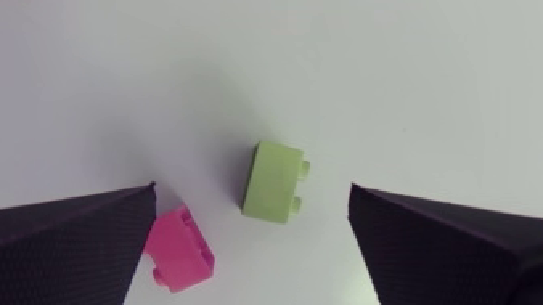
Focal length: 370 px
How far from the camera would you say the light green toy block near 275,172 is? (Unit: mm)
around 145 mm
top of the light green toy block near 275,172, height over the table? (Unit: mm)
around 31 mm
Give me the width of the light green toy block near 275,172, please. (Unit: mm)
around 18 mm
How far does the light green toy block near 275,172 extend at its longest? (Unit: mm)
around 30 mm
